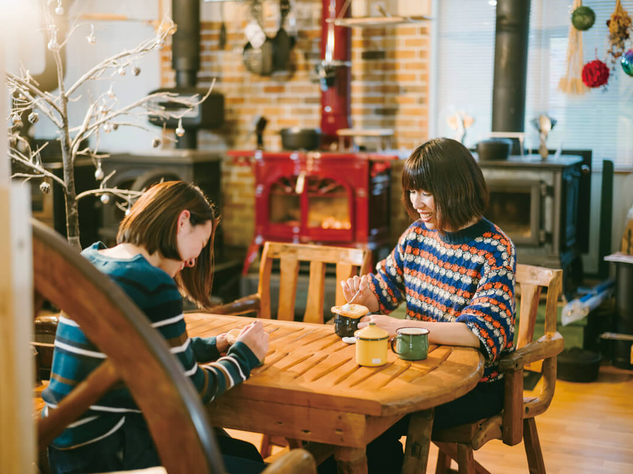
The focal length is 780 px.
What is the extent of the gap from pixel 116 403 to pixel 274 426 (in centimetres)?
33

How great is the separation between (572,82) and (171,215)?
310cm

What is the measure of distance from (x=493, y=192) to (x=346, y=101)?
1041 millimetres

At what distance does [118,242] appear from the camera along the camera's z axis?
1756mm

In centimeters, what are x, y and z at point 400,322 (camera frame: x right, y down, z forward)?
(21, 22, 197)

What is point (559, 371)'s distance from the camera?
3.81 meters

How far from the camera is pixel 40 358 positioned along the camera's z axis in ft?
7.07

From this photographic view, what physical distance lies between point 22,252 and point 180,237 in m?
0.81

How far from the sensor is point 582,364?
12.3 feet

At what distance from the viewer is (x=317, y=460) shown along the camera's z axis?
1950 millimetres

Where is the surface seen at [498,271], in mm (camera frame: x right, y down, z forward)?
(474, 89, 2040)

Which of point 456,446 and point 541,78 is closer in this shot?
point 456,446

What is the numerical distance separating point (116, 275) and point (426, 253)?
103 cm

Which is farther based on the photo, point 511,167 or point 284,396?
point 511,167

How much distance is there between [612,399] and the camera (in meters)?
3.55

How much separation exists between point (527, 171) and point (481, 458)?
1644 mm

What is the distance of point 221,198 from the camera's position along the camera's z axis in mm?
5099

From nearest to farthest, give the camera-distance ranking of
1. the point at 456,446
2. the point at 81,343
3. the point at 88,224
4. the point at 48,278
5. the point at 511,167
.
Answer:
the point at 48,278, the point at 81,343, the point at 456,446, the point at 511,167, the point at 88,224

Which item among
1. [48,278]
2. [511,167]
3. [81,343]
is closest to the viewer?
[48,278]

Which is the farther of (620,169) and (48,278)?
(620,169)

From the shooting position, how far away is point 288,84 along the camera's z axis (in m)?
4.95

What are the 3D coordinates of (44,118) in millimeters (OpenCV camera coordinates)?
(-1979, -860, 5620)

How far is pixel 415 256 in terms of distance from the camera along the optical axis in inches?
90.7
